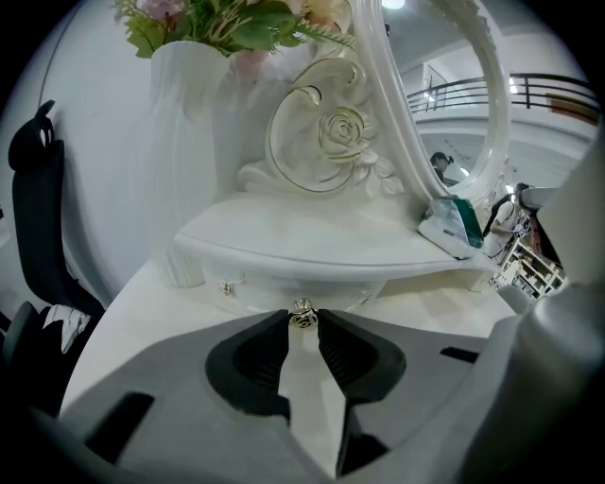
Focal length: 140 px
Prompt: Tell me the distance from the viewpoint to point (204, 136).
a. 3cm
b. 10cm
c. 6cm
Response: b

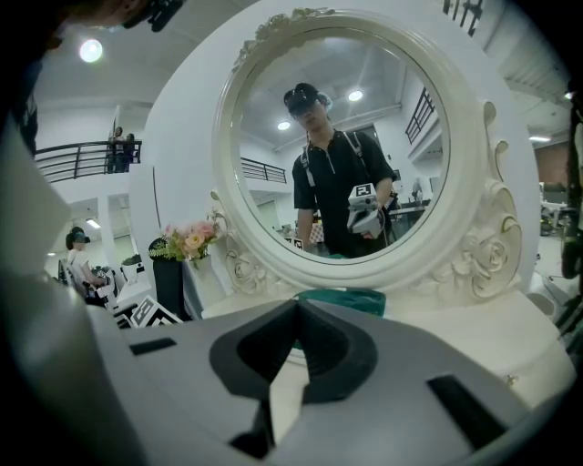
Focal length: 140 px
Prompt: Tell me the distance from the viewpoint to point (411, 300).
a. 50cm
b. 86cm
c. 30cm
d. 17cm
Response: d

